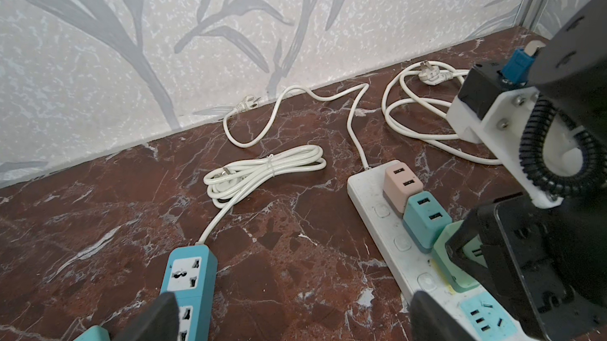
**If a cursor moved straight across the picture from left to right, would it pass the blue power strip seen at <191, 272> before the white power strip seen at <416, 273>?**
Yes.

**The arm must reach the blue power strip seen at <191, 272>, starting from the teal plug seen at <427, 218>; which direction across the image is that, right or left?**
Left.

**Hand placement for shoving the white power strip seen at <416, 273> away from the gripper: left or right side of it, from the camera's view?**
Left.

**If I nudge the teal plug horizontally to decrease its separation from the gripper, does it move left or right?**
Left.

